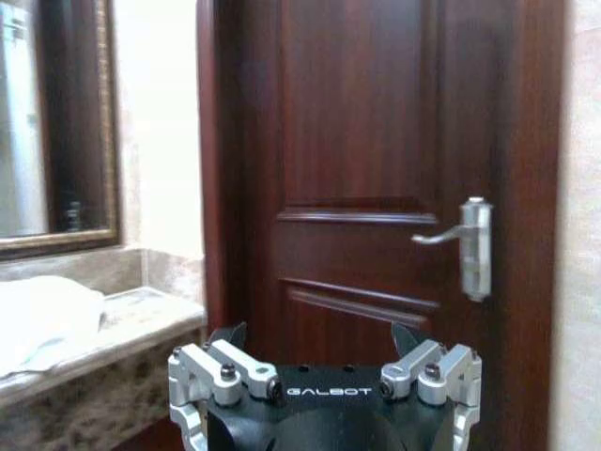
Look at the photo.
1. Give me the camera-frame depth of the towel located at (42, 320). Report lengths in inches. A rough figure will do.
The z-distance from the camera to the towel located at (42, 320) is 26 inches.
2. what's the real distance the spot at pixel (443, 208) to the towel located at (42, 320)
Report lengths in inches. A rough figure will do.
Measured point to point, the spot at pixel (443, 208) and the towel located at (42, 320) are 34 inches apart.
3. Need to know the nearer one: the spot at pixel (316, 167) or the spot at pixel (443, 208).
Depth-wise, of the spot at pixel (316, 167) and the spot at pixel (443, 208), the nearer is the spot at pixel (443, 208).
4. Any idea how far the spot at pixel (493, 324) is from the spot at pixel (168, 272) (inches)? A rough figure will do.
The distance from the spot at pixel (493, 324) to the spot at pixel (168, 272) is 34 inches.
